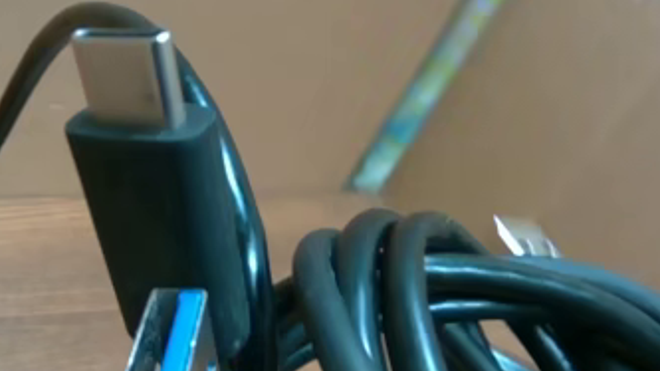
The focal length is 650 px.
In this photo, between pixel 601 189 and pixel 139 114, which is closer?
pixel 139 114

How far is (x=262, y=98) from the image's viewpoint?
75.8cm

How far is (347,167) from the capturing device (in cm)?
95.2

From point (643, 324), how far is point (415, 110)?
87.0 cm

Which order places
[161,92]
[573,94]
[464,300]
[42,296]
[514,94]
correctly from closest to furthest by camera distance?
[161,92]
[464,300]
[42,296]
[573,94]
[514,94]

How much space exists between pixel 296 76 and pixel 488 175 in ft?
1.002

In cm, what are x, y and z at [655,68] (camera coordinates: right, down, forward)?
(34.4, -12.3, 77.1)

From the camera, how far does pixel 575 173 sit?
2.713 feet

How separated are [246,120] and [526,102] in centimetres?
35.9

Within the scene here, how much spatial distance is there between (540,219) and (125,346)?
548 millimetres

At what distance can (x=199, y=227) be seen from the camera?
0.081 m

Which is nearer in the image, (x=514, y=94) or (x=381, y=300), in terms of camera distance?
(x=381, y=300)

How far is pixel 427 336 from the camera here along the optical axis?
8.3 centimetres

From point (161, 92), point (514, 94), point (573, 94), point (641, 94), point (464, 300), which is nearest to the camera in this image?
point (161, 92)

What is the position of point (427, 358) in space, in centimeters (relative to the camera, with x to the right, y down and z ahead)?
(1.2, 2.1, 8.1)

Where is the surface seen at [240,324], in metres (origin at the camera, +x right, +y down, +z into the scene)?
(-0.012, 0.019, 0.086)

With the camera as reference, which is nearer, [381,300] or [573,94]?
[381,300]

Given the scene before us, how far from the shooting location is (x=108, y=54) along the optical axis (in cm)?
7.5

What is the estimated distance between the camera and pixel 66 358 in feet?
1.615

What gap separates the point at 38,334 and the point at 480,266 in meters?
0.489

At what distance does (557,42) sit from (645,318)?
0.797m

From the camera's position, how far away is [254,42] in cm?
70.0

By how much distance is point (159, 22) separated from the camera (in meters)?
0.611
